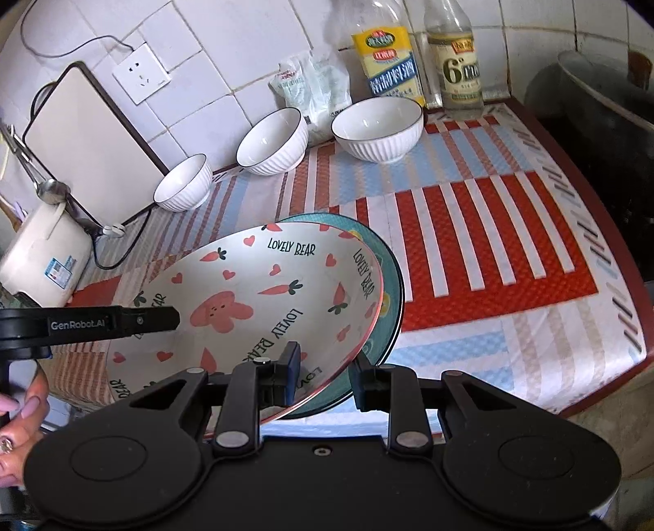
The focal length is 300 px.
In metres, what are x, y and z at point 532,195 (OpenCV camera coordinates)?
(0.230, -0.096, 0.262)

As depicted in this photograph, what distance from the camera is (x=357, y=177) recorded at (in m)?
0.37

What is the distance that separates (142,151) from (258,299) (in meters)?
0.47

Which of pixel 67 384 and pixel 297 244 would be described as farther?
pixel 67 384

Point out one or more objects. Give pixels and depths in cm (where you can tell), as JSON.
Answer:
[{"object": "white cooker", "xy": [43, 253]}, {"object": "black lidded pot", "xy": [601, 102]}, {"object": "cutting board", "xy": [92, 143], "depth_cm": 42.6}, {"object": "bag", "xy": [313, 88], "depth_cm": 38.3}, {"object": "teal plate", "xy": [390, 294], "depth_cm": 22.2}]

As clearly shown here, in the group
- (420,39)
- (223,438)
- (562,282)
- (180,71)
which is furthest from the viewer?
(180,71)

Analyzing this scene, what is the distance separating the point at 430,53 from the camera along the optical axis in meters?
0.34

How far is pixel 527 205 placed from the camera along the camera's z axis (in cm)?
25.9

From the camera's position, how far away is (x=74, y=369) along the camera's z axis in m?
0.41

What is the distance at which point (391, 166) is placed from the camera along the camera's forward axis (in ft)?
1.18

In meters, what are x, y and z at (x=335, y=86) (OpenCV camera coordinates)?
(0.022, -0.288, 0.377)

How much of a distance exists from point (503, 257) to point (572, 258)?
0.07m

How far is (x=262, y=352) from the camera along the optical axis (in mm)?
177

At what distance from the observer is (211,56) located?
0.35 metres

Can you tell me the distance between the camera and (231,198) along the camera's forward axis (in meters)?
0.46

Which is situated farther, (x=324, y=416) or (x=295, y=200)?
(x=295, y=200)

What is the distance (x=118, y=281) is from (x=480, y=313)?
572 millimetres

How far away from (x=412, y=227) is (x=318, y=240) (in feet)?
0.43
